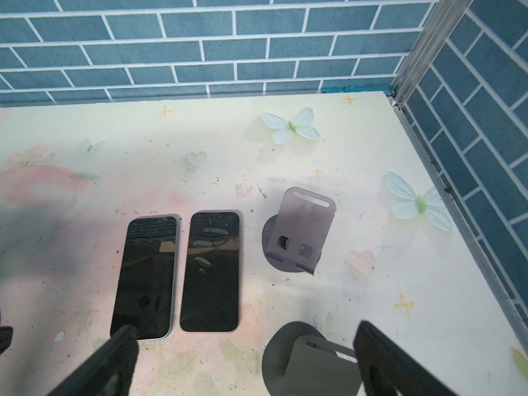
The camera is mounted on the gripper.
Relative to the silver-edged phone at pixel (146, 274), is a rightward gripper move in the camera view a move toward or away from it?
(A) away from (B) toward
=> (A) away from
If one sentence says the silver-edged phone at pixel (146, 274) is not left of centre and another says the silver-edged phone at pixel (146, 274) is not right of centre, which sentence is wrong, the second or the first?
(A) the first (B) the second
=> (A) the first
